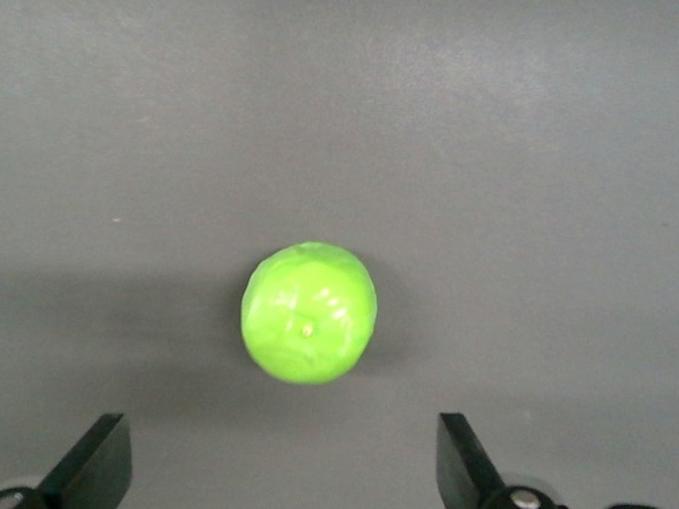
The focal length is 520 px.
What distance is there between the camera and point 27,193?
0.311 meters

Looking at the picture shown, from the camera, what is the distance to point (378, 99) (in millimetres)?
310

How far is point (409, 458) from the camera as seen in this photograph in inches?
13.79

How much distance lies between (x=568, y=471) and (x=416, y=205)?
0.206 metres

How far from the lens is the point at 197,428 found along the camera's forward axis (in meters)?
0.341

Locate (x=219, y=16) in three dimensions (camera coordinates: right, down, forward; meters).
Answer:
(-0.070, -0.139, 0.299)

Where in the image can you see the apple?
[308, 312]

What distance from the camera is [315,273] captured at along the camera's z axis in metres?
0.269

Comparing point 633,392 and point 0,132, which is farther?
point 633,392

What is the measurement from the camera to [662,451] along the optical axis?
14.02 inches

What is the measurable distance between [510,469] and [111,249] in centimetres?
29.7

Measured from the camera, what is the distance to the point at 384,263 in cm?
32.7

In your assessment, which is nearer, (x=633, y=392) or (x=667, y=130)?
(x=667, y=130)

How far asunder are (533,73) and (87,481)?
0.304 meters

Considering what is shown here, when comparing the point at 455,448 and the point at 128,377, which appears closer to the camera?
the point at 455,448

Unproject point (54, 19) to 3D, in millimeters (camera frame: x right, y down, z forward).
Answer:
(-168, -139, 295)

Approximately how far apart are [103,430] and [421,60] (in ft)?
0.854

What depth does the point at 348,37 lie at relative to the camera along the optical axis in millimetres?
304
